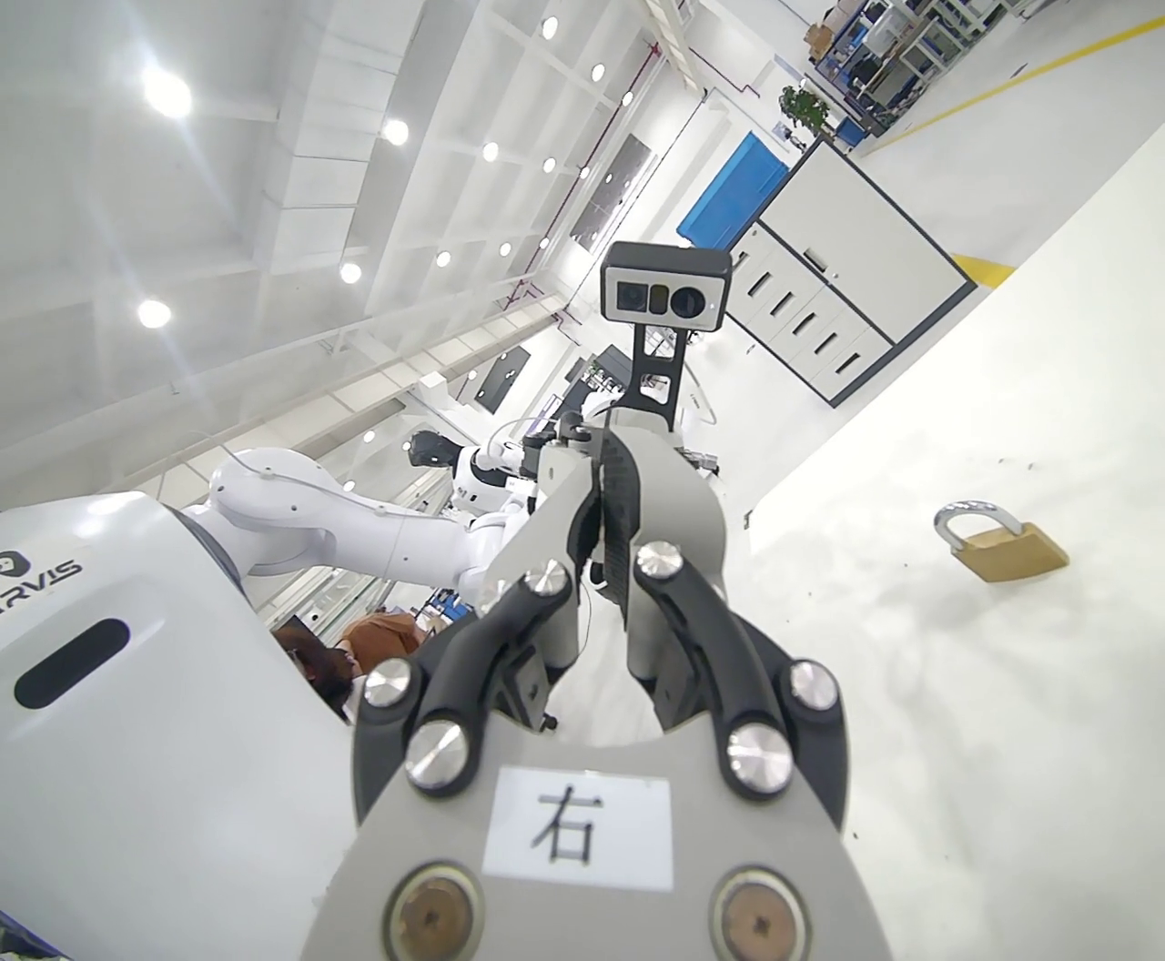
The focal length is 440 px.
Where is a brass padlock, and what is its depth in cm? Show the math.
Location: (1001, 549)
Edge pixels: (936, 514), (1047, 573)
Span in the image = sqrt((1047 - 936)^2 + (573 - 514)^2) = 126 px
Physical span: about 6.4 cm
Distance = focal length * physical span / span in the image = 440 * 6.4 / 126 = 22.3 cm
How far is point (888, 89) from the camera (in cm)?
399.3
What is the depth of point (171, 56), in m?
1.885
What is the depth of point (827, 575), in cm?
37.6
